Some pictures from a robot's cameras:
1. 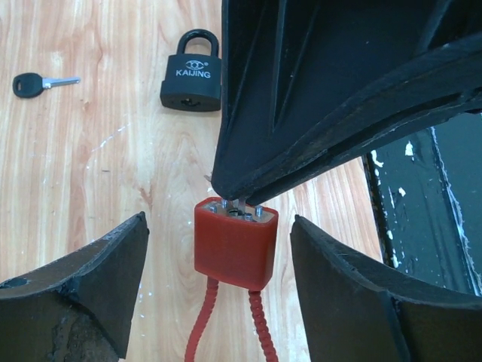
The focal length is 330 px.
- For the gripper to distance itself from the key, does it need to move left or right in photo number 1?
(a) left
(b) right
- b
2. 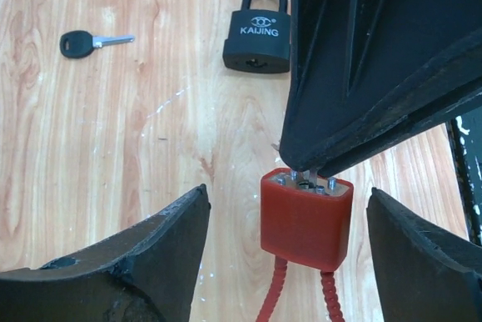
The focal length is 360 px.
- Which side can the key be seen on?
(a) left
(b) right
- a
